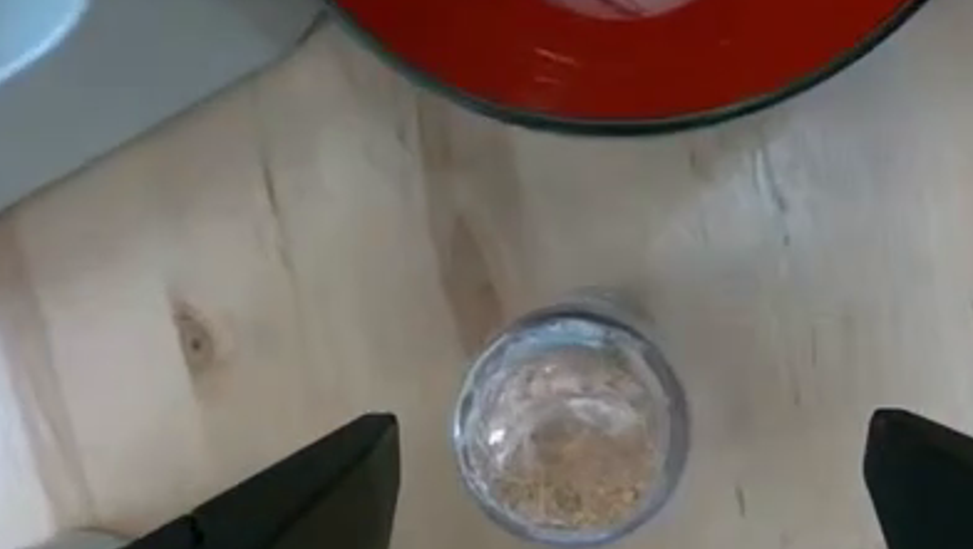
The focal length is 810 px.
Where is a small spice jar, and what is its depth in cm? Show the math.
Position in the image: (569, 423)
Opposite edges: (467, 487), (672, 369)
Size in the image = √((672 − 467)² + (487 − 369)²) = 237 px
Physical size ≈ 3.7 cm
Depth = focal length × physical size / size in the image = 810 × 3.7 / 237 = 12.6 cm
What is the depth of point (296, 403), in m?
0.185
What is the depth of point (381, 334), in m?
0.183
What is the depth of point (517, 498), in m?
0.125
